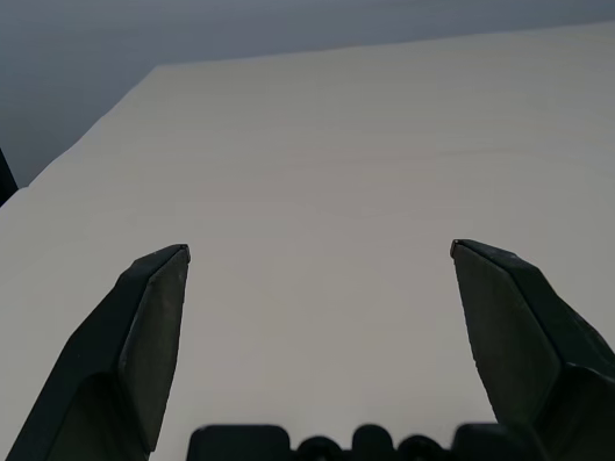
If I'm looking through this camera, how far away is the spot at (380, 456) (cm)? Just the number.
6.1

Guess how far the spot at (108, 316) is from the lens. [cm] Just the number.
8.3

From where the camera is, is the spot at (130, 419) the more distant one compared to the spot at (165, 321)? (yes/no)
no

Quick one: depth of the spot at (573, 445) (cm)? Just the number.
8.1

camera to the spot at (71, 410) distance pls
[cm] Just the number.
6.5

